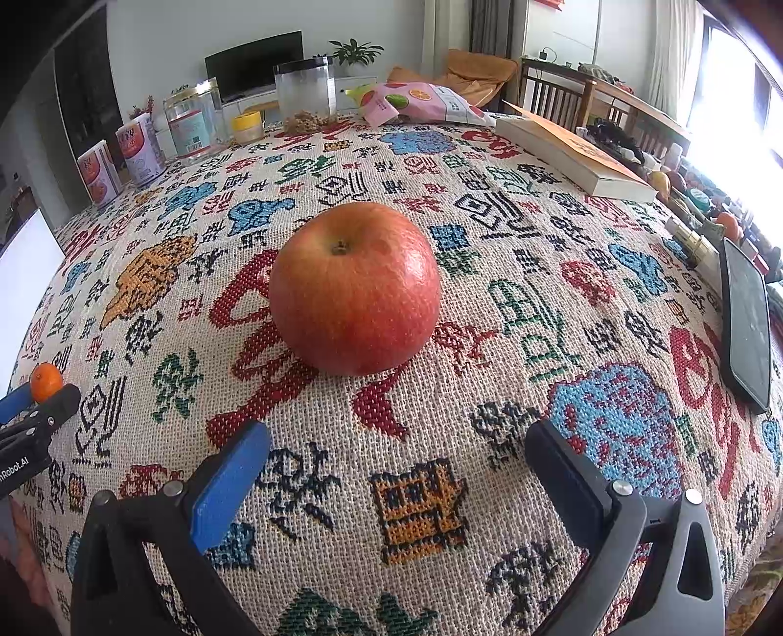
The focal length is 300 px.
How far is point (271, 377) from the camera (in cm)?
12.4
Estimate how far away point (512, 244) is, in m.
0.176
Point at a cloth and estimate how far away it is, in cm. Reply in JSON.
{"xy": [395, 509], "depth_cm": 9.3}
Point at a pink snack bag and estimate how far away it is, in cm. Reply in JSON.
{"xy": [422, 102], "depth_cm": 31.4}
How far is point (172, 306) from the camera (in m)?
0.151
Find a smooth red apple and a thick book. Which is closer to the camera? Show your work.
Smooth red apple: at (355, 283), depth: about 9.0 cm
Thick book: at (572, 155), depth: about 24.0 cm
Comparison: 9.0 < 24.0
Answer: smooth red apple
